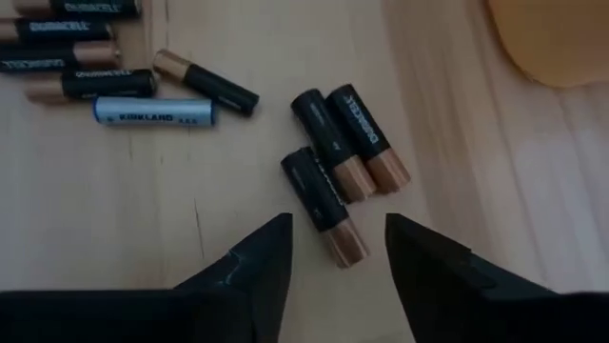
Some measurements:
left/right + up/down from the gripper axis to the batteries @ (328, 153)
0.1in to the left; 0.8in up
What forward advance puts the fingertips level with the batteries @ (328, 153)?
0.8in
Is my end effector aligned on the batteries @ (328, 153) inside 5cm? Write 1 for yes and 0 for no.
1
